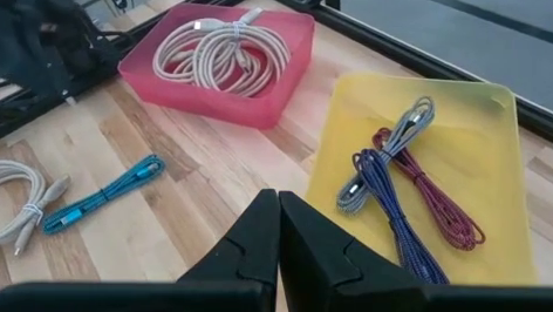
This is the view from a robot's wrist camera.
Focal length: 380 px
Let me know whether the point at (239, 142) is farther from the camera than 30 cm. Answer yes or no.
Yes
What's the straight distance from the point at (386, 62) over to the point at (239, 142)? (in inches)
The distance is about 9.9 in.
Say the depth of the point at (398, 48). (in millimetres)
579 mm from the camera.
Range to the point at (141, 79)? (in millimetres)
Somewhere near 538 mm.
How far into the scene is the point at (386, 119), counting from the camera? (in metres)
It's roughly 0.505 m from the lens.
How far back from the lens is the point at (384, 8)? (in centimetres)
It's 214.6 cm away.
